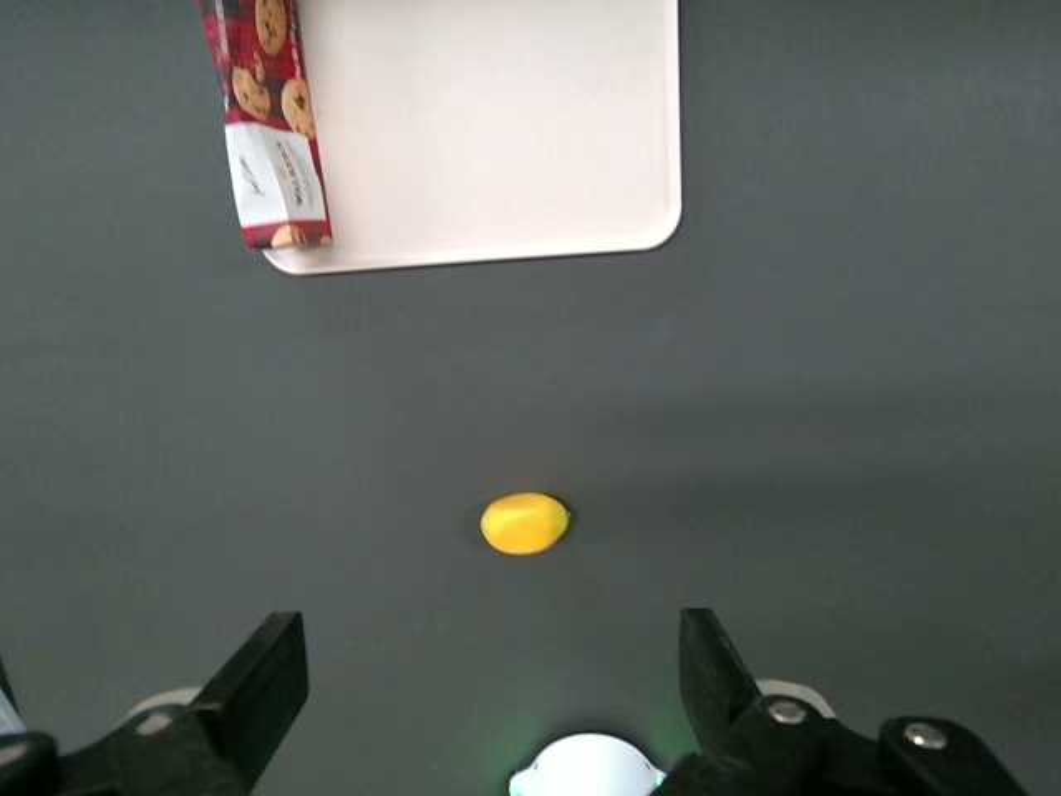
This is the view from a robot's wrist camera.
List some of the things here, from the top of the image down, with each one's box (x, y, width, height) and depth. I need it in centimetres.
1. white tray: [267, 0, 414, 274]; 55.6 cm
2. red cookie package: [199, 0, 133, 249]; 48.9 cm
3. yellow lemon: [481, 493, 89, 63]; 61.1 cm

